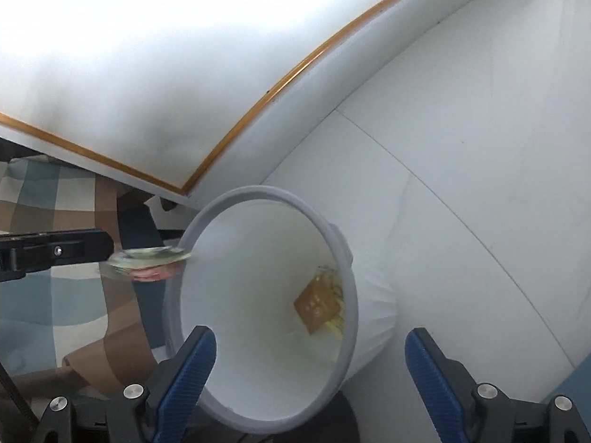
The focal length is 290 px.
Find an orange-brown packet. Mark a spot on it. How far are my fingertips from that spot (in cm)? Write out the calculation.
Where the fingertips would meet: pixel (313, 332), depth ~ 12.9 cm
Orange-brown packet: pixel (317, 305), depth ~ 38.6 cm
Ahead = object depth - fingertip depth = 38.6 - 12.9 = 25.7 cm
Right of the fingertips ~ 0.6 cm
Down from the fingertips ~ 3.4 cm
Total distance = sqrt(ahead**2 + right**2 + down**2) = sqrt(25.7**2 + 0.6**2 + 3.4**2) = 25.9 cm
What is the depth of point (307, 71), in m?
0.371
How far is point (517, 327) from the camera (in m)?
0.280
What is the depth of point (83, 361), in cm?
15.0
